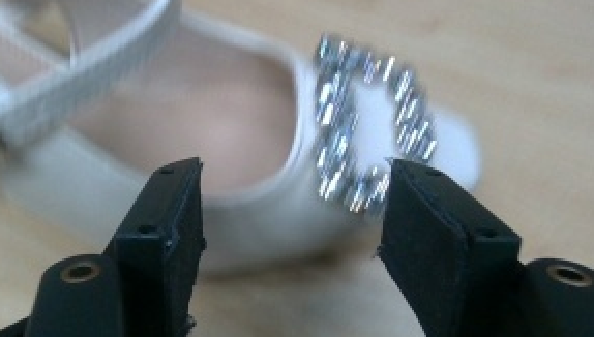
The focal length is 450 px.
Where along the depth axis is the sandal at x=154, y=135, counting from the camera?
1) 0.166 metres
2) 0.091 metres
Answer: 1) 0.166 metres
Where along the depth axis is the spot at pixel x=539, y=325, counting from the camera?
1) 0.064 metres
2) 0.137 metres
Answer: 1) 0.064 metres
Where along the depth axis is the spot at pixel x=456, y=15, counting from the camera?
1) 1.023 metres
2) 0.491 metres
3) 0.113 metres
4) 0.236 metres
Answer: 4) 0.236 metres
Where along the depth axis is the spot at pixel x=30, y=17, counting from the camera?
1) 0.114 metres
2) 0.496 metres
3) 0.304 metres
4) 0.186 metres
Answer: 4) 0.186 metres
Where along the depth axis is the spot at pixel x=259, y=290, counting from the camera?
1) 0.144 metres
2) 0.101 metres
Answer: 1) 0.144 metres
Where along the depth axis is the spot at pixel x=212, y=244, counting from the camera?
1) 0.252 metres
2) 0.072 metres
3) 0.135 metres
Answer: 3) 0.135 metres
